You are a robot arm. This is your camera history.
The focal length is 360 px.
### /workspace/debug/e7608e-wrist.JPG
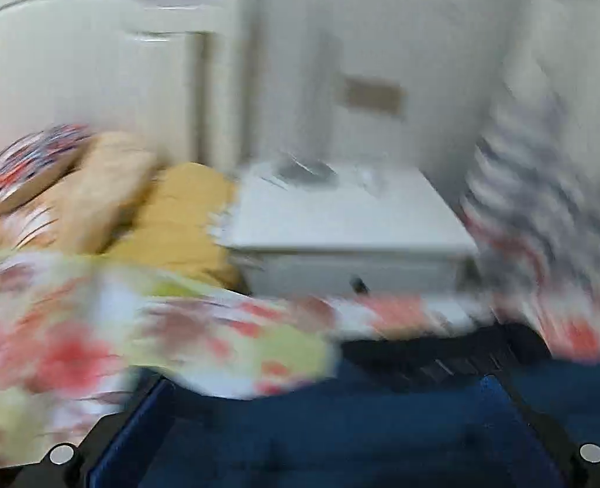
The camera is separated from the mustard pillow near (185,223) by 739 millimeters.
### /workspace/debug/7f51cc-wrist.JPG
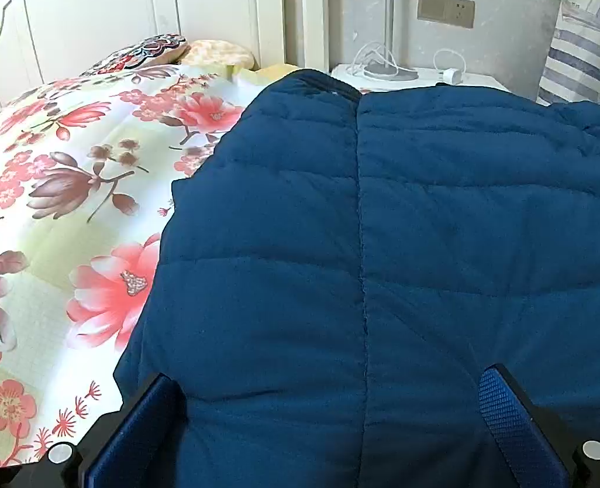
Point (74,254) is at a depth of 186 millimeters.
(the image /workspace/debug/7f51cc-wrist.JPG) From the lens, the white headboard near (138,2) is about 869 millimeters away.
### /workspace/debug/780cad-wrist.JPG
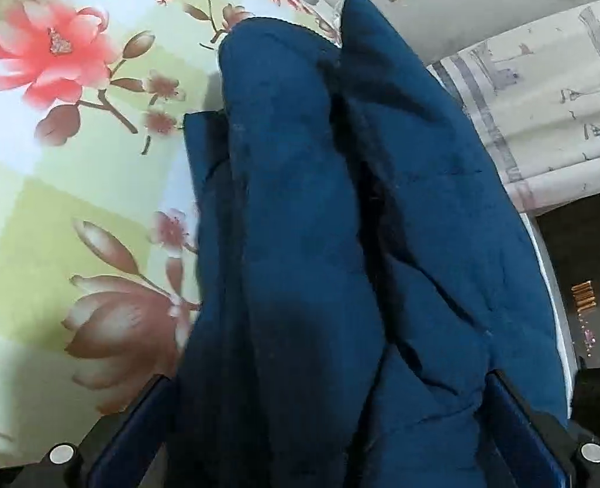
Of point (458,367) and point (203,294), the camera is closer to point (458,367).
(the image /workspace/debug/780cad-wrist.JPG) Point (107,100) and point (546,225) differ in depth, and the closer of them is point (107,100).
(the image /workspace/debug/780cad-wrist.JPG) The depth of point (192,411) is 110 millimeters.
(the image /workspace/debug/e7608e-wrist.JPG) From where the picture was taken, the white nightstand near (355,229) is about 749 millimeters away.
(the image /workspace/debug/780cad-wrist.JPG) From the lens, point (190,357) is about 123 millimeters away.
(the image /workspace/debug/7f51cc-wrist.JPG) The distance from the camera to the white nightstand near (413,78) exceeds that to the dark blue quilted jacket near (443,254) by 751 millimeters.
